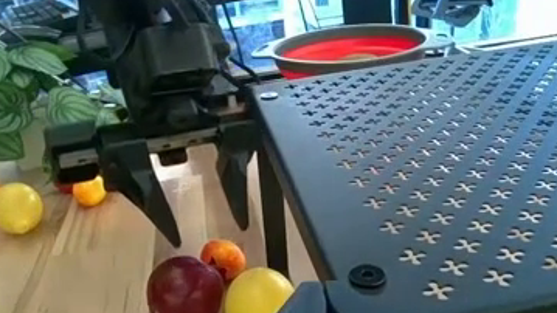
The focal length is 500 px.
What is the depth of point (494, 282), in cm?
12.8
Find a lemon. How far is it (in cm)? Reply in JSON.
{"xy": [14, 205], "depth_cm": 46.0}
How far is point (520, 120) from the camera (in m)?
0.21
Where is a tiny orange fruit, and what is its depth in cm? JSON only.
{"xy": [90, 196], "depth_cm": 50.1}
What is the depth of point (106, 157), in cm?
34.3
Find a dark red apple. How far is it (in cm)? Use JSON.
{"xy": [186, 281], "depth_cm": 30.6}
